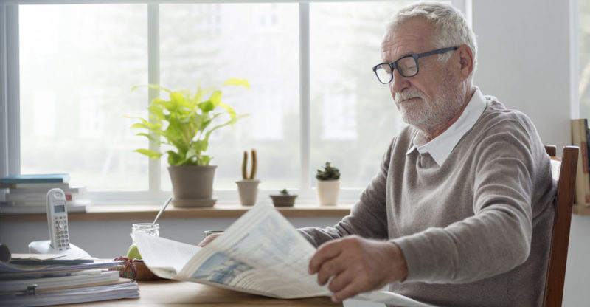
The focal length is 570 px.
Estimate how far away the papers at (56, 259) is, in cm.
110.6
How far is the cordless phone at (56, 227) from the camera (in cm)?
167.9
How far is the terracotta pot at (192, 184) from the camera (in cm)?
259.6
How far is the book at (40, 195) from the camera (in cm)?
254.3
